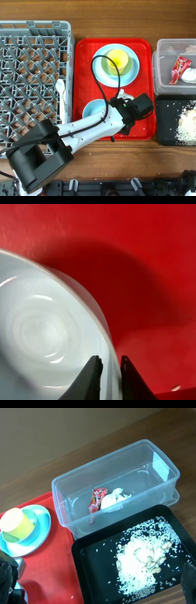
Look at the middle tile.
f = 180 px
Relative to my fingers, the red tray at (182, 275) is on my right.
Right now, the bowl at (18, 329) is 3 inches from the gripper tips.
